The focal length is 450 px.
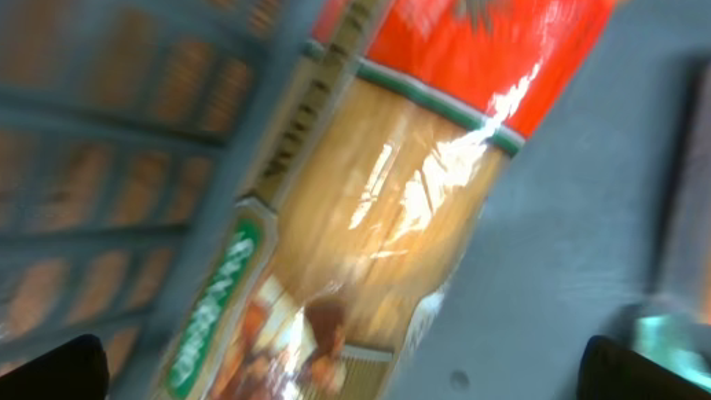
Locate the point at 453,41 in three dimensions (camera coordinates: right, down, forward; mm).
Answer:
(26, -42, 121)

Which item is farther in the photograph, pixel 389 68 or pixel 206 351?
pixel 206 351

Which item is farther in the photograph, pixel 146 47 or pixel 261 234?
pixel 261 234

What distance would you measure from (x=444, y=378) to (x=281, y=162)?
10.0 centimetres

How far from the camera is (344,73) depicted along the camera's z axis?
0.133 m

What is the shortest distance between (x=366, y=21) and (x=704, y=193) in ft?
0.372

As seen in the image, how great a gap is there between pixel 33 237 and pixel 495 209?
0.142m

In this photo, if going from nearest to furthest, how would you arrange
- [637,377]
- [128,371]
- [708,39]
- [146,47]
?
[637,377] → [146,47] → [708,39] → [128,371]

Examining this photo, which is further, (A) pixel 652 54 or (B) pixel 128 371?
(B) pixel 128 371

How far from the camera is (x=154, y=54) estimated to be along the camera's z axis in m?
0.120

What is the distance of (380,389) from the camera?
141 millimetres

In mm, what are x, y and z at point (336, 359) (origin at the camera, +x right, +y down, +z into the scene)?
(-6, 47, 132)

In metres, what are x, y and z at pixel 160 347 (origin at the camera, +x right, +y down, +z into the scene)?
(-0.084, 0.063, 0.187)

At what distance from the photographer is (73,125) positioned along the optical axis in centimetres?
10.9

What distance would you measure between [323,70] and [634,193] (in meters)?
0.107

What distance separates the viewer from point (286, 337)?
0.135 metres

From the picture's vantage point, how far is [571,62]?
0.123 meters

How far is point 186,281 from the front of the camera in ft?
0.599

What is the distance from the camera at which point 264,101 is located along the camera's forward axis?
0.551 ft

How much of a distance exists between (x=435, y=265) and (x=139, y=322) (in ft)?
0.401

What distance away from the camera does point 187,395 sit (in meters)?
0.147

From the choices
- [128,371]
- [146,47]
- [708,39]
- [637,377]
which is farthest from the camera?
[128,371]

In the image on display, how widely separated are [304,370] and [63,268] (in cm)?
7.9
